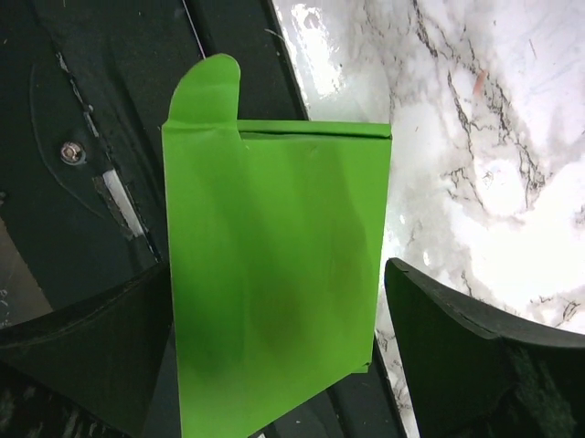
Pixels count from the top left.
**Question:** Estimate the camera's range to the spot at pixel <46, 300>. Give it in cm.
**Answer:** ~19.0 centimeters

**Question:** Give me the range from the camera to the spot at pixel <251, 309>. Give it in cm.
**Answer:** ~13.1 centimeters

**Question:** Of the spot at pixel <289, 137> and the spot at pixel <109, 214>, which sits deeper in the scene?
**Answer:** the spot at pixel <109, 214>

**Question:** Who is nearer to the camera, the spot at pixel <149, 299> or the spot at pixel <414, 225>?
**Answer:** the spot at pixel <149, 299>

**Question:** How far is it from the spot at pixel <289, 137> over to the spot at pixel <46, 300>, in cm?
**Answer:** ~16.0 centimeters

**Question:** How far is the spot at pixel <394, 194> from me, looking through this camera, in cm?
**Answer:** ~19.6 centimeters

